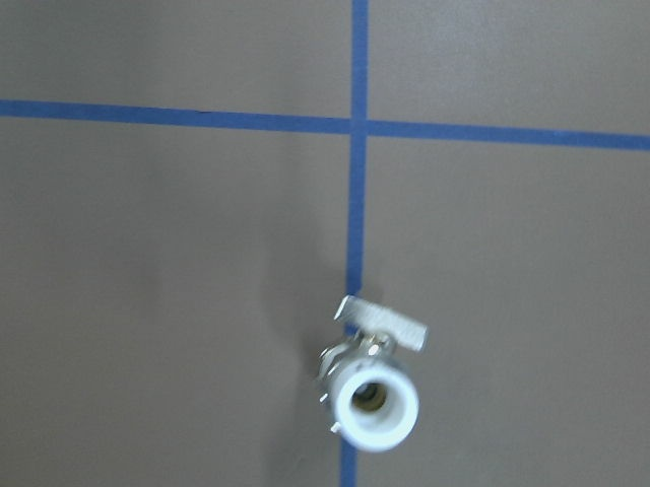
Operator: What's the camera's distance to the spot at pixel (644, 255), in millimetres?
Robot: Estimated at 294 mm.
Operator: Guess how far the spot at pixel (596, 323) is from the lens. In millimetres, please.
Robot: That's 291 mm.
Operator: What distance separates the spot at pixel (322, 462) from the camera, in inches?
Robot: 11.1 in from the camera.
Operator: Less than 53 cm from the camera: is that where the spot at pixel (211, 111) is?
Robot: Yes.
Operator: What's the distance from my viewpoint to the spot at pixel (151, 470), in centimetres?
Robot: 27.6 cm.
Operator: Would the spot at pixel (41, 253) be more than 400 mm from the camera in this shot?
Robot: No.
